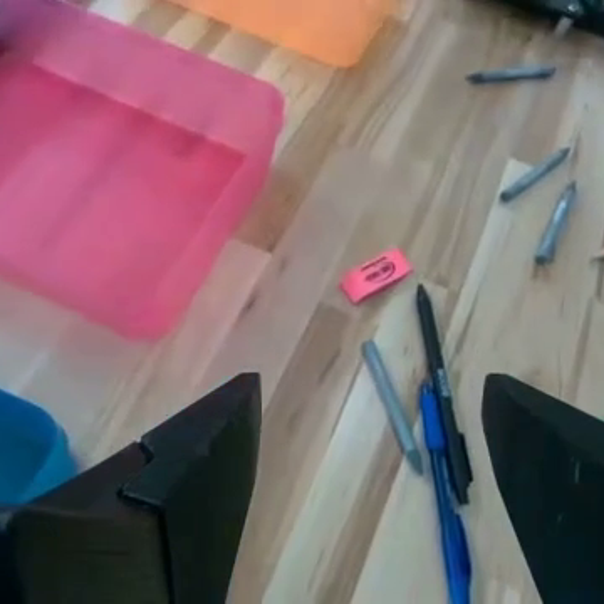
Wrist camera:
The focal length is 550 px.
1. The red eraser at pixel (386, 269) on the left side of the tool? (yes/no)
no
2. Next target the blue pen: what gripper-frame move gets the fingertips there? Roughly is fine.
0.06 metres right / 0.17 metres down / 0.15 metres forward
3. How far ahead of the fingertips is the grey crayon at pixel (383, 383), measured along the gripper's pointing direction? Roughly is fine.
0.21 metres
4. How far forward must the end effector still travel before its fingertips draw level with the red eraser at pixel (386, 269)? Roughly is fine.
0.27 metres
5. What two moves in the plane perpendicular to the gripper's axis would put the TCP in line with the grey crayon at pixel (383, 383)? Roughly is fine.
0.02 metres right / 0.11 metres down
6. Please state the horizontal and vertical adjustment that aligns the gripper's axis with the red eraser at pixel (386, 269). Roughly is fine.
0.03 metres right / 0.05 metres down
